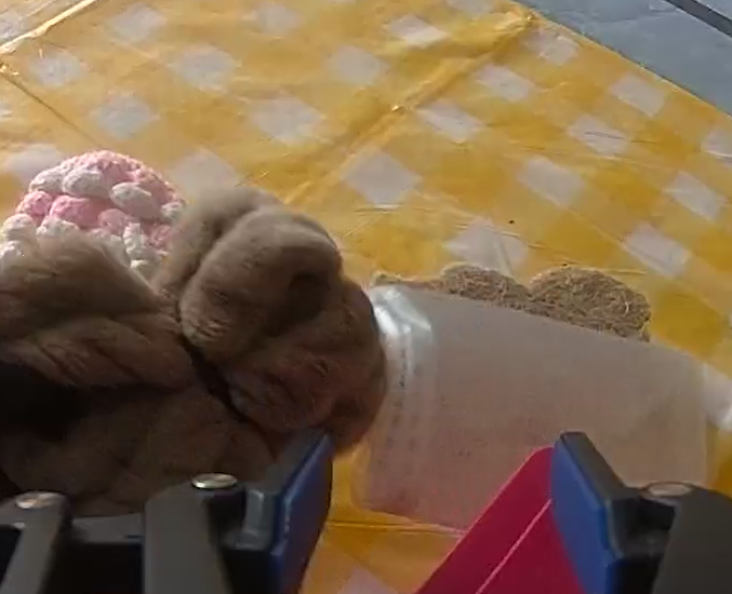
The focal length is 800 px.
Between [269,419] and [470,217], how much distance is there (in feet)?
0.660

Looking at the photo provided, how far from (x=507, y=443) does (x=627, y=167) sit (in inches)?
8.79

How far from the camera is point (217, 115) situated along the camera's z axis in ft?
1.325

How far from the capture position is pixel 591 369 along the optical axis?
10.05 inches

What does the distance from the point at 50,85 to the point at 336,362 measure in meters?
0.296

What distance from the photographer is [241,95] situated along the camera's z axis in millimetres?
413

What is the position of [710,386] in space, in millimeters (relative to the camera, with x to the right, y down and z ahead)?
(149, 40, 329)

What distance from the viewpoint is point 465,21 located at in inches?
18.71

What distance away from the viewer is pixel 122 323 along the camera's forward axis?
186mm

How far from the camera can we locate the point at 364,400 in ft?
0.693

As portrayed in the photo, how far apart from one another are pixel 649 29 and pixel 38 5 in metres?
1.051

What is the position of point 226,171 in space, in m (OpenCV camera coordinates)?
(-0.067, -0.059, 0.380)

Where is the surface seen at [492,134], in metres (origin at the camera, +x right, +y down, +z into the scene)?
(0.065, -0.084, 0.411)

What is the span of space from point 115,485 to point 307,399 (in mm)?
52

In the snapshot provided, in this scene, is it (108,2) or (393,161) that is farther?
(108,2)

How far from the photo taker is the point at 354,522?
0.929 feet

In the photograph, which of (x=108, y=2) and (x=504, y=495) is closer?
(x=504, y=495)

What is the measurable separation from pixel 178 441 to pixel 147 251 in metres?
0.133

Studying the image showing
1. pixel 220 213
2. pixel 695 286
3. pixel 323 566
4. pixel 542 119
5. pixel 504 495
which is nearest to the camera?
pixel 504 495

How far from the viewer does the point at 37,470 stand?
0.598ft

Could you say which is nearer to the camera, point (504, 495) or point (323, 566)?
point (504, 495)

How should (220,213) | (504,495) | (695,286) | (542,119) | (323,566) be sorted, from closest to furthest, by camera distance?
(504,495), (220,213), (323,566), (695,286), (542,119)

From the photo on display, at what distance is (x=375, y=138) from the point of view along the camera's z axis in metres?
0.401
